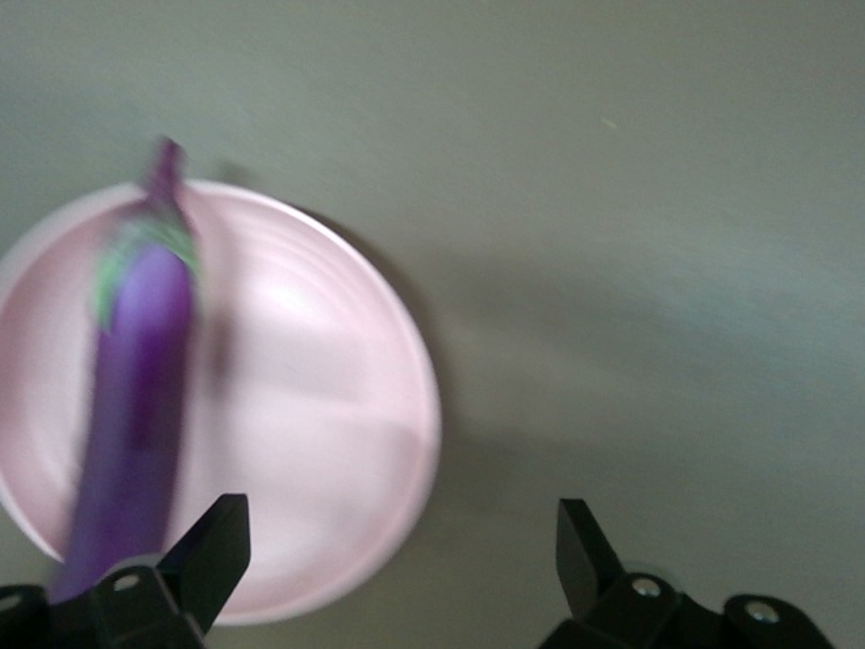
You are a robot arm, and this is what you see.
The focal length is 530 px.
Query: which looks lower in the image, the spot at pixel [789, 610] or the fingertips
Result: the spot at pixel [789, 610]
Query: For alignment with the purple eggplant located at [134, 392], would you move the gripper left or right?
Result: left
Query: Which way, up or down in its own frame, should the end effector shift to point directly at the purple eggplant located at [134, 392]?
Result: up
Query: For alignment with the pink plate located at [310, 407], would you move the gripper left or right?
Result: left
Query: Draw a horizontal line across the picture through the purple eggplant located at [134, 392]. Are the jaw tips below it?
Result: yes
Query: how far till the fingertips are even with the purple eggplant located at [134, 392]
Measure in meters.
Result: 0.030 m
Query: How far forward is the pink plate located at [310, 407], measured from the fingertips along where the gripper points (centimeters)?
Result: 8.0 cm
